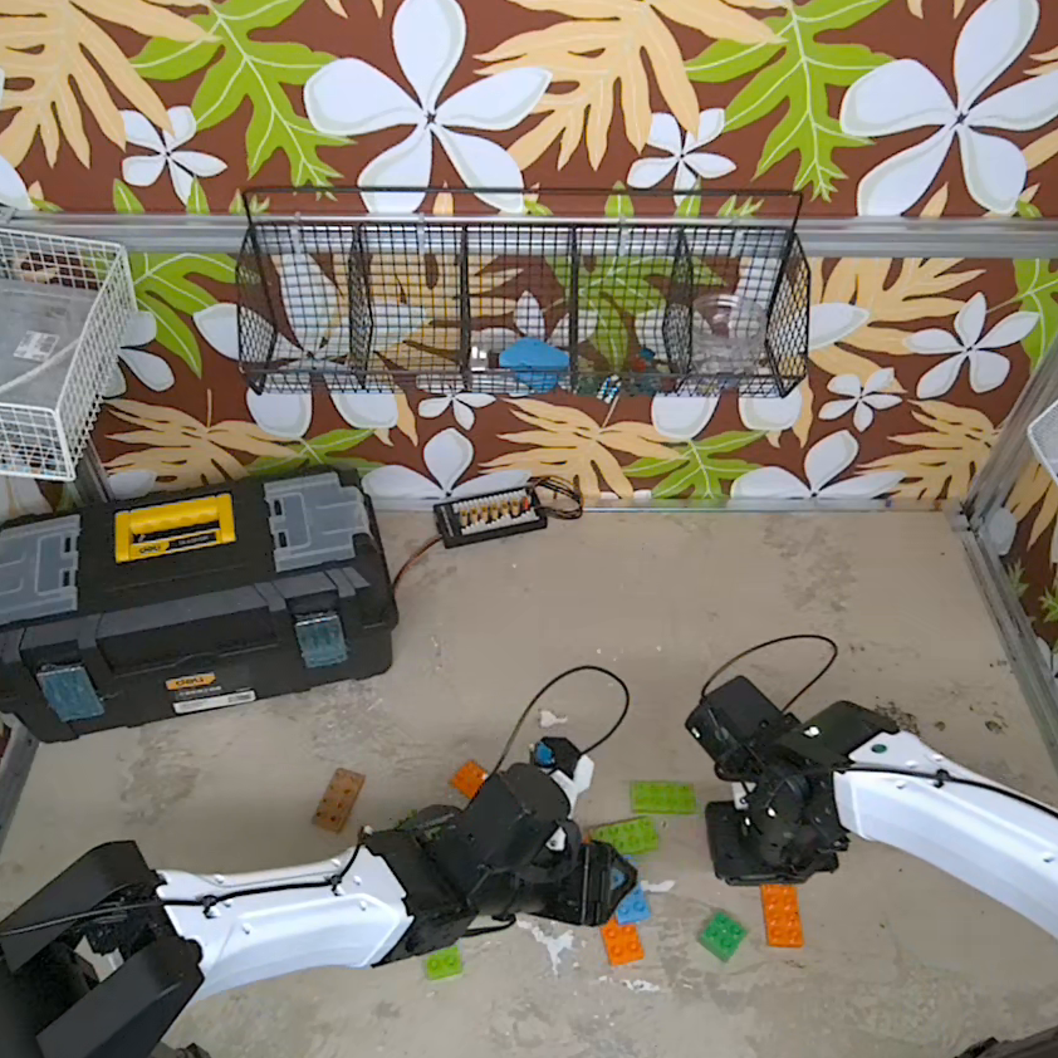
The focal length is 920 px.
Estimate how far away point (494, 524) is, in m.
1.21
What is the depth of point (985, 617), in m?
1.14
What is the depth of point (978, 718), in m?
1.03
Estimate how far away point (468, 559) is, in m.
1.18
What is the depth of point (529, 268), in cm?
96.6
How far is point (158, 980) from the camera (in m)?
0.44
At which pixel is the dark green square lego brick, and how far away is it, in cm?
(720, 935), 86.3 cm
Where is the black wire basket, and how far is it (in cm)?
(432, 290), 100.8 cm
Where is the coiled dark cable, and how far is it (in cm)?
(532, 484), 123.8 cm
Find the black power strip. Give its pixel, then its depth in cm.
(517, 512), 120.7 cm
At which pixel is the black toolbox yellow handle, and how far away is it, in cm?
(125, 610), 90.4 cm
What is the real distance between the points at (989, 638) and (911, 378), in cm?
32.9
